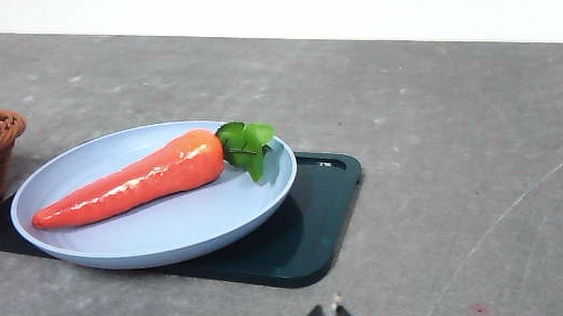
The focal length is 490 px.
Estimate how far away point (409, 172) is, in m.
0.42
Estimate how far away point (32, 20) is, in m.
0.82
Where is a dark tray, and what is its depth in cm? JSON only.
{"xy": [289, 252], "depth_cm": 32.6}
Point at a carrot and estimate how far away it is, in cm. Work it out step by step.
Pixel: (187, 164)
Endpoints: (59, 226), (222, 145)
Size in pixels = √((222 - 59)² + (226 - 145)²) = 182 px
True size ≈ 12.7 cm
Depth = focal length · true size / size in pixels = 490 · 12.7 / 182 = 34.2 cm
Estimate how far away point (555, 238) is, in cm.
33.5
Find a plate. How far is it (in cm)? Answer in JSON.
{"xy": [185, 225], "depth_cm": 35.3}
